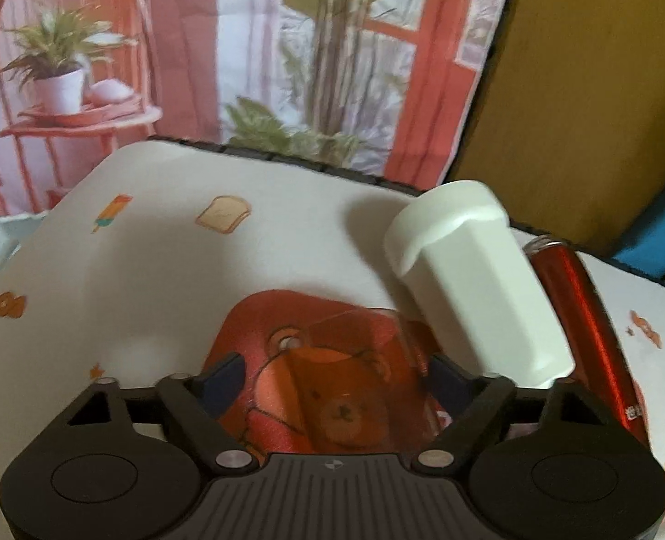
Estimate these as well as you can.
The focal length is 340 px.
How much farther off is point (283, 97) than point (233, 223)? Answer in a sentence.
Point (283, 97) is 186 millimeters farther back.
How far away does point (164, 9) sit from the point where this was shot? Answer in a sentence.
It's about 342 millimeters away.
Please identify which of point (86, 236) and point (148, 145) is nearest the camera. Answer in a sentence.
It looks like point (86, 236) is nearer.
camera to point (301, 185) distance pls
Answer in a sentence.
That's 323 millimeters.
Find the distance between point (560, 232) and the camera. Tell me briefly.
Roughly 415 millimeters from the viewpoint.
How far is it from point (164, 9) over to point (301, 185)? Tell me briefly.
About 365 millimeters, straight-line.
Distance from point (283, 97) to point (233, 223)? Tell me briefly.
Straight line: 288 millimeters.
